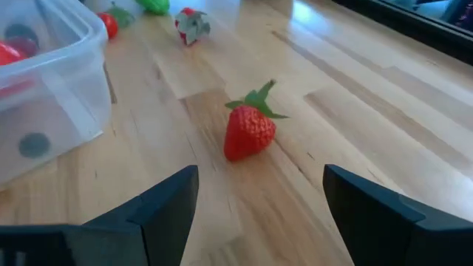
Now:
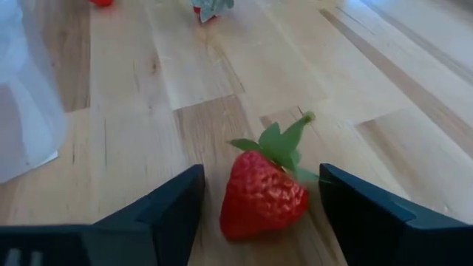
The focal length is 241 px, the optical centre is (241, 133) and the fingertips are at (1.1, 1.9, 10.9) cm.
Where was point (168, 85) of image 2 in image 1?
[171, 84]
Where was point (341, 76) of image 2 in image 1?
[289, 70]
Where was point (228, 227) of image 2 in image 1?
[230, 151]
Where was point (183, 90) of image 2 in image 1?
[183, 87]
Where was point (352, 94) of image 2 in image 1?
[298, 79]
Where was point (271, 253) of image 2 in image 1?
[258, 167]
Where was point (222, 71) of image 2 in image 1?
[208, 73]
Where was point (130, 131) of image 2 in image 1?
[151, 114]
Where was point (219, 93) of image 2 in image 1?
[209, 87]
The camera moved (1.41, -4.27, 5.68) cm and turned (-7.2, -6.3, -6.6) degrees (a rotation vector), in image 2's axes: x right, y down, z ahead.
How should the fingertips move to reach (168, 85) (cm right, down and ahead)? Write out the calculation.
Match in image 1: (171, 84)
Lens distortion: small
Corrected for the turn = (171, 84) rotated by (7.2, 6.3, 6.6) degrees = (205, 47)
Disparity in y = 47 − 85 = -38 px
Pixels from centre = 47 − 133 = -86 px
Depth = (focal length × move down − pixels from centre × move ahead) ÷ disparity = (241 × (-4.27) − (-86) × 5.68) ÷ (-38) = (-1029.07 − (-488.48)) ÷ (-38) = -540.59 ÷ (-38) = 14.2 cm
Right of the camera = (x − centre x) × depth ÷ focal length = (168 − 241) × 14.2 ÷ 241 = -4.3 cm
Down from the camera = (y − centre y) × depth ÷ focal length = (85 − 133) × 14.2 ÷ 241 = -2.8 cm
From the fingertips = (right, down, depth) − fingertips = (-4.3, -2.8, 14.2) − (1.1, 1.9, 10.9) = (-5.4, -4.7, 3.3) cm
Between the fingers? no
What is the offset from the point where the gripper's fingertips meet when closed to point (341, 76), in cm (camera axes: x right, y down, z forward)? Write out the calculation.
Match in image 1: (289, 70)
Lens distortion: small
Corrected for the turn = (289, 70) rotated by (7.2, 6.3, 6.6) degrees = (329, 42)
Disparity in y = 42 − 76 = -34 px
Pixels from centre = 42 − 133 = -91 px
Depth = (focal length × move down − pixels from centre × move ahead) ÷ disparity = (241 × (-4.27) − (-91) × 5.68) ÷ (-34) = (-1029.07 − (-516.88)) ÷ (-34) = -512.19 ÷ (-34) = 15.1 cm
Right of the camera = (x − centre x) × depth ÷ focal length = (341 − 241) × 15.1 ÷ 241 = 6.3 cm
Down from the camera = (y − centre y) × depth ÷ focal length = (76 − 133) × 15.1 ÷ 241 = -3.6 cm
From the fingertips = (right, down, depth) − fingertips = (6.3, -3.6, 15.1) − (1.1, 1.9, 10.9) = (5.2, -5.5, 4.2) cm
Between the fingers? no
